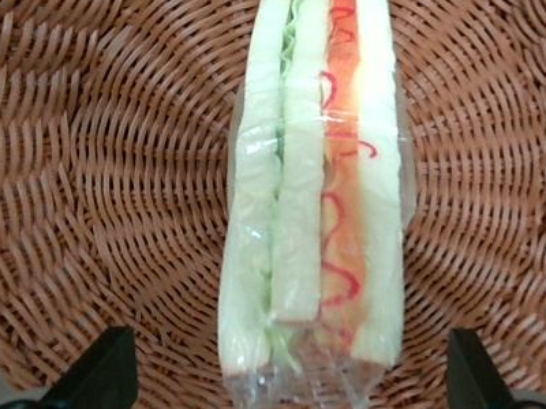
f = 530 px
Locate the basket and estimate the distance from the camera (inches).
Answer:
(59, 173), 10.0 inches
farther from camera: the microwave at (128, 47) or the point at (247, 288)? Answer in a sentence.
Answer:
I can't find the microwave in this picture.
